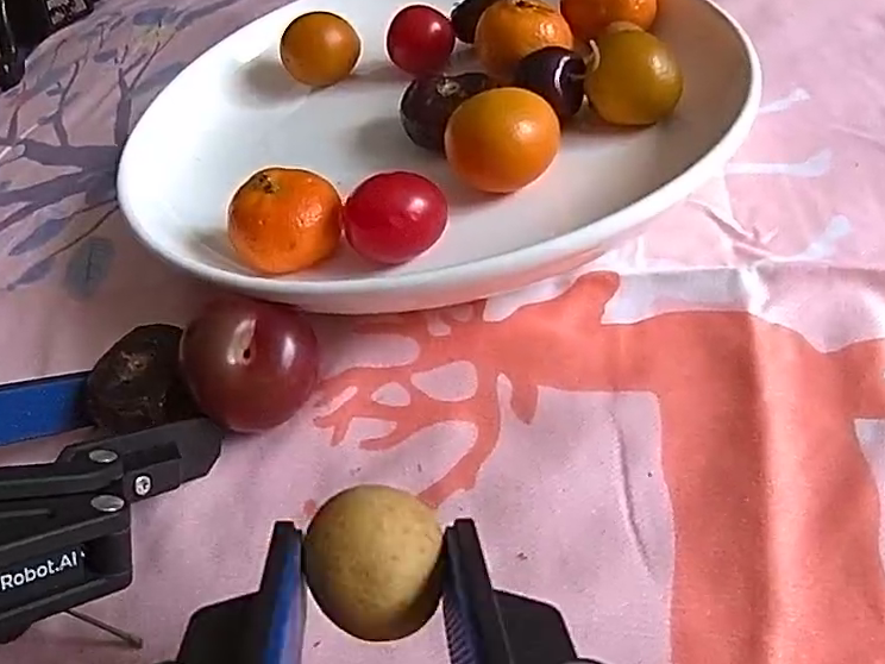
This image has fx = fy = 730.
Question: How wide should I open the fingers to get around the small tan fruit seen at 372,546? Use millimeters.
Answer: Best guess: 21 millimeters.

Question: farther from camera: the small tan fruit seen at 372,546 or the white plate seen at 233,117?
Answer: The white plate is the more distant one.

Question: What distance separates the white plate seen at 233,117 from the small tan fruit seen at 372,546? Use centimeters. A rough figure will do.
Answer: It comes to 28 centimeters.

